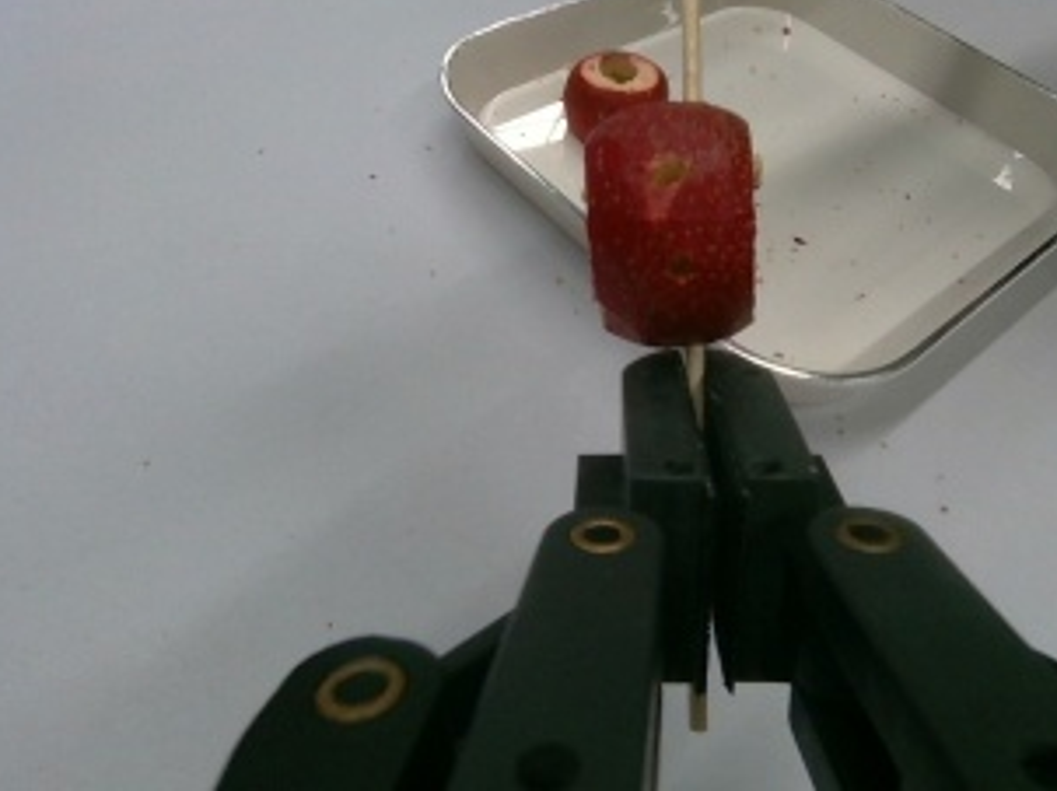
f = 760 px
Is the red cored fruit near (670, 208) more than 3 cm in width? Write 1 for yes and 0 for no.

0

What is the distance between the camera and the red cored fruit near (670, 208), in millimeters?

Somewhere near 73 mm.

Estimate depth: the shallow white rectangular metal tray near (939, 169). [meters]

Close to 0.223 m.

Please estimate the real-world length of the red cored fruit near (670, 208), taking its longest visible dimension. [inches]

Roughly 1.0 in at its longest.

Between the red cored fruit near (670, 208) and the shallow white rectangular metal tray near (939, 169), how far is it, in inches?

It's about 7.1 in.

